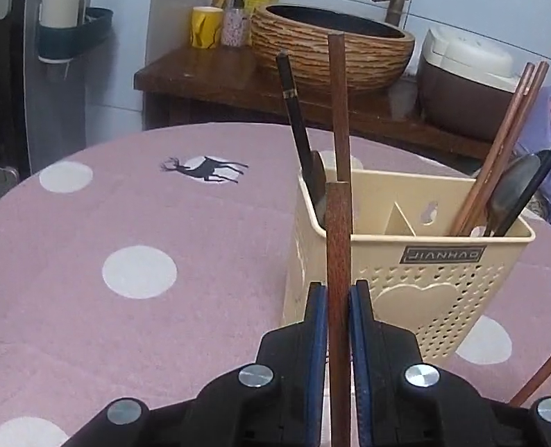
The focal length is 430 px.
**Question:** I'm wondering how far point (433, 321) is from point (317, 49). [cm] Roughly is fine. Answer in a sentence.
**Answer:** As the crow flies, point (317, 49) to point (433, 321) is 66cm.

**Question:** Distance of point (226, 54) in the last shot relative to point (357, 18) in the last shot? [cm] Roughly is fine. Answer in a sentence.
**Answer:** The actual distance between point (357, 18) in the last shot and point (226, 54) in the last shot is close to 37cm.

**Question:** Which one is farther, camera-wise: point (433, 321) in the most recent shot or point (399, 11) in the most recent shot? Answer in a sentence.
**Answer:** Out of point (433, 321) in the most recent shot and point (399, 11) in the most recent shot, the one further from the camera is point (399, 11) in the most recent shot.

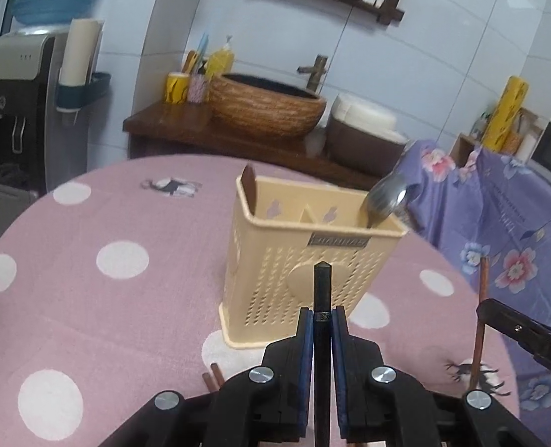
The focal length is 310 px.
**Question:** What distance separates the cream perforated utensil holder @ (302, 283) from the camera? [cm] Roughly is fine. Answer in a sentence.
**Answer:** The distance from the camera to the cream perforated utensil holder @ (302, 283) is 25cm.

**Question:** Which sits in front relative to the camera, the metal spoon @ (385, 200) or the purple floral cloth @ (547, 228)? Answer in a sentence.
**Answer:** Of the two, the metal spoon @ (385, 200) and the purple floral cloth @ (547, 228), the one nearest the camera is the metal spoon.

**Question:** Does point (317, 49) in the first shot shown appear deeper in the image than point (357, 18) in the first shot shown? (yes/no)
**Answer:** No

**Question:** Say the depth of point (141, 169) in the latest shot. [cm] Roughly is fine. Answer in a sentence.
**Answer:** By my estimate, point (141, 169) in the latest shot is 55cm from the camera.

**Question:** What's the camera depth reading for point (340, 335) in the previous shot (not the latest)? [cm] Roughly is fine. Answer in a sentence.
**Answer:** Seen from the camera, point (340, 335) in the previous shot (not the latest) lies at a depth of 12cm.

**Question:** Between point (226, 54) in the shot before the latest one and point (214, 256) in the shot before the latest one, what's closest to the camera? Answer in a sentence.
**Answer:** Of point (226, 54) in the shot before the latest one and point (214, 256) in the shot before the latest one, the shallower in depth is point (214, 256) in the shot before the latest one.

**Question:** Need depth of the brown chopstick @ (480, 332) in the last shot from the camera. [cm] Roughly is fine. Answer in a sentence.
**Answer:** Looking through the camera, the brown chopstick @ (480, 332) in the last shot is about 18cm away.

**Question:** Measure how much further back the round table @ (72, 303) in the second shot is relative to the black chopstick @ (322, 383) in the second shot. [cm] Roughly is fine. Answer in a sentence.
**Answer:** How much farther the round table @ (72, 303) in the second shot is than the black chopstick @ (322, 383) in the second shot from the camera: 16cm.

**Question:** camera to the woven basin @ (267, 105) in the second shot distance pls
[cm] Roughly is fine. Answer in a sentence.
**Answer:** In camera coordinates, the woven basin @ (267, 105) in the second shot has a depth of 80cm.

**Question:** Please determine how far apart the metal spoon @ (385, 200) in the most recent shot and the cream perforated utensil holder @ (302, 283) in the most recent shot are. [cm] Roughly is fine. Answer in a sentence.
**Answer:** The segment joining the metal spoon @ (385, 200) in the most recent shot and the cream perforated utensil holder @ (302, 283) in the most recent shot has a length of 11cm.

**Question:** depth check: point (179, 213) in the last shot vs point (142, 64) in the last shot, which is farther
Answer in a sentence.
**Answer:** Of the two, point (179, 213) in the last shot and point (142, 64) in the last shot, the farther is point (142, 64) in the last shot.

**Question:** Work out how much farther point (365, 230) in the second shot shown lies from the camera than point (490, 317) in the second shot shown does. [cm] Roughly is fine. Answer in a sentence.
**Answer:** Relative to the camera, point (365, 230) in the second shot shown is deeper than point (490, 317) in the second shot shown by 6cm.

